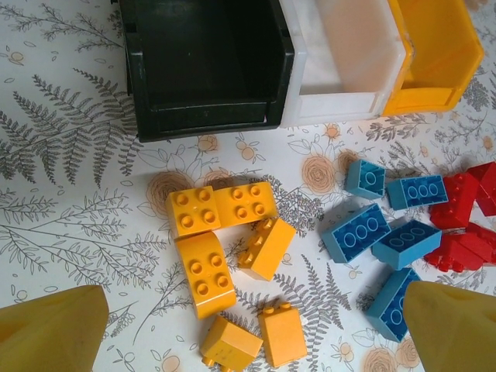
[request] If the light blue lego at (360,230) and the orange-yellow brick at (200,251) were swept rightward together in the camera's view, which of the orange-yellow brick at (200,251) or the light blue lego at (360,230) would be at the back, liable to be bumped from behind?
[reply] the orange-yellow brick
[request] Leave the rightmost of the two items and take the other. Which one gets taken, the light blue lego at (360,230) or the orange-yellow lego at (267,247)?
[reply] the orange-yellow lego
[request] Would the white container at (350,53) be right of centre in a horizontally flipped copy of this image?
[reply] no
